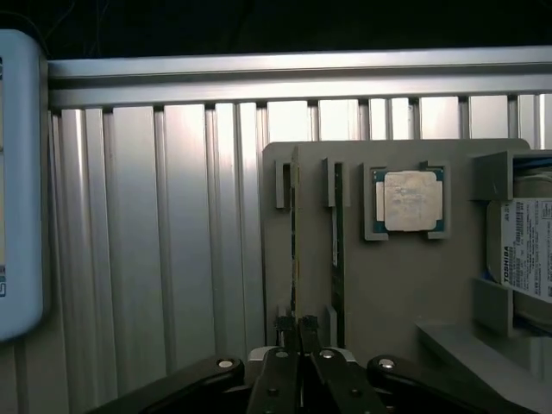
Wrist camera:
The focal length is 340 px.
**distance camera the point at (x=47, y=167)
Use cm.**
26.2cm.

**Can you tell how far the point at (x=117, y=146) is from the camera (cm)?**
26.3cm.

**Is the point at (x=377, y=152) out past 50cm from the camera? True or false?**
False.

**dist the point at (x=119, y=138) to the point at (x=395, y=279) (cm)?**
24.0cm.

**Give the depth of the point at (x=185, y=270) relative to the camera. Use cm.**
26.5cm.

**How much distance separates the camera from the point at (x=119, y=138) (cm)?**
26.3cm.

**distance camera the point at (x=21, y=84)
Use cm.**
22.9cm.

**Distance of the point at (x=395, y=279) from the lens (cm)?**
26.0cm.

